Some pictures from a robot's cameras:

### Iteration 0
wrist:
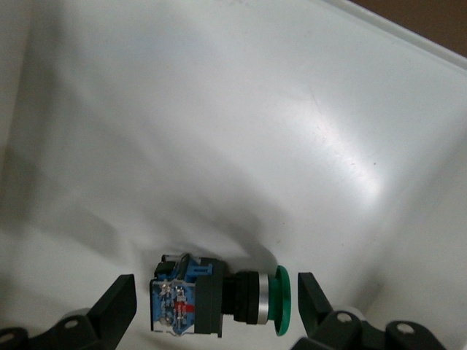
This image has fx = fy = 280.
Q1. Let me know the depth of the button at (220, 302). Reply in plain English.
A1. From the viewpoint of this photo, the button at (220, 302) is 15 cm away.


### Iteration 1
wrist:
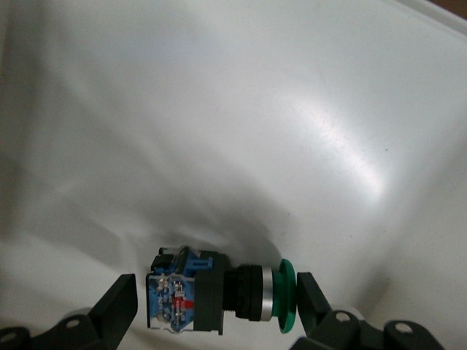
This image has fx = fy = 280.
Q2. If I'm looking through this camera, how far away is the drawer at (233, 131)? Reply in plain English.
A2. The depth of the drawer at (233, 131) is 15 cm.

